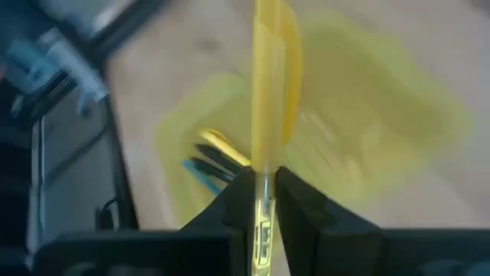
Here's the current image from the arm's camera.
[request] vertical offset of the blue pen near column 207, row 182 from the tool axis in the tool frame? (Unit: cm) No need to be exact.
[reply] Down by 11 cm
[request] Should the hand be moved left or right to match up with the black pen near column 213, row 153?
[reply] Left
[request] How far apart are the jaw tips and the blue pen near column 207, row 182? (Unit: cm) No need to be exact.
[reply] 21 cm
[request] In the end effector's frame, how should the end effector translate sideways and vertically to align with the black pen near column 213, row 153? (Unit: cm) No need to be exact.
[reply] Left by 5 cm, down by 7 cm
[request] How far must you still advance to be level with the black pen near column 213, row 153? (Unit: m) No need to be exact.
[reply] 0.19 m
